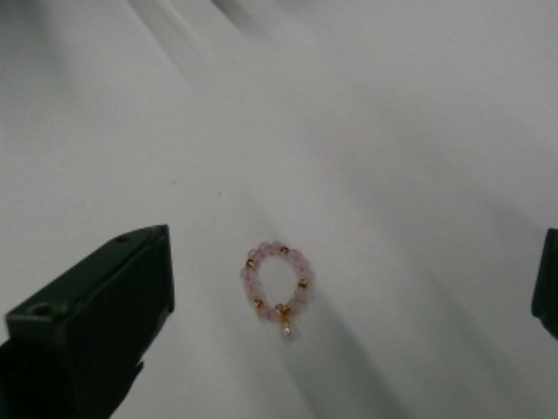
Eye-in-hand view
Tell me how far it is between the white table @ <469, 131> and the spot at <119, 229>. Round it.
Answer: Looks like 15 centimetres.
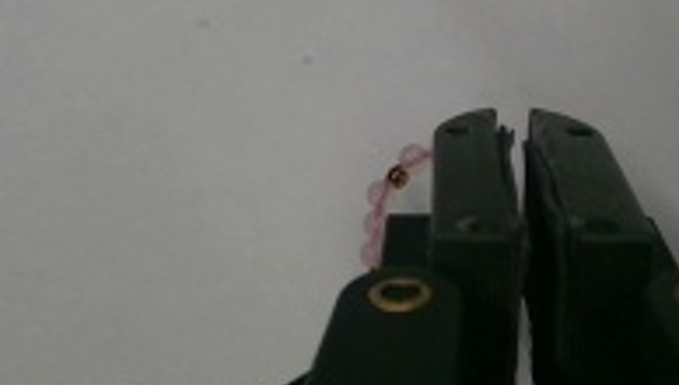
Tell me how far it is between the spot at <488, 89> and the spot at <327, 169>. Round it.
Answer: Looks like 3 centimetres.
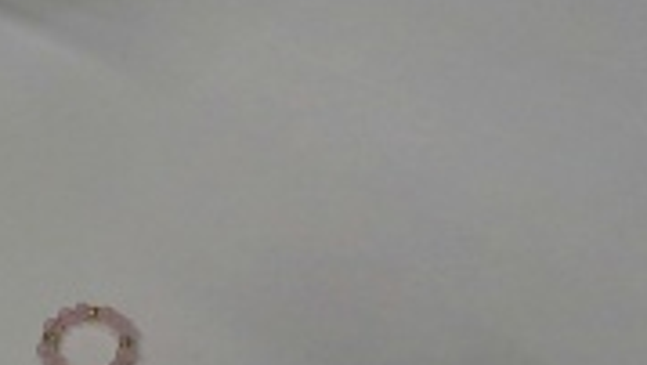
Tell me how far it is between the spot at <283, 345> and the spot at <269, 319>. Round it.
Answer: Looks like 1 centimetre.
